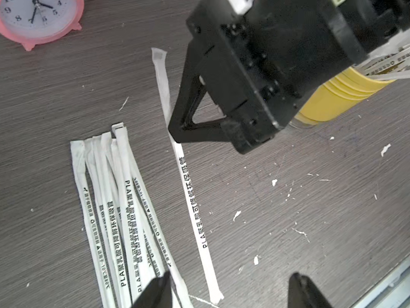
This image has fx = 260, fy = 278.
Query: In the wrist camera image, what side-to-side and up-down translation aligns the tool tip with the pink alarm clock at 30,1?
Result: left 226 mm; up 95 mm
Query: Is the fingertip distance to the yellow storage container at 336,100 shorter than 500 mm?
Result: yes
